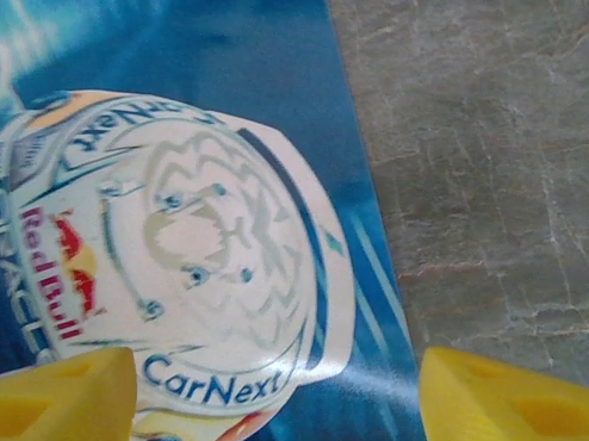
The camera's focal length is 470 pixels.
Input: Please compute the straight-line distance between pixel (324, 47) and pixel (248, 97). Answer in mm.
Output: About 27 mm.
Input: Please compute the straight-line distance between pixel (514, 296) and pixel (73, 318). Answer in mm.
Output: About 149 mm.
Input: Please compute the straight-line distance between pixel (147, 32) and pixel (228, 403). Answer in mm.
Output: About 125 mm.
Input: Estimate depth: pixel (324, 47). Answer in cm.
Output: About 12.9 cm.
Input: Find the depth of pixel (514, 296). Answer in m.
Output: About 0.127 m.
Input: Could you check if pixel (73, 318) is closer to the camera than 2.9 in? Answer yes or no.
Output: No.
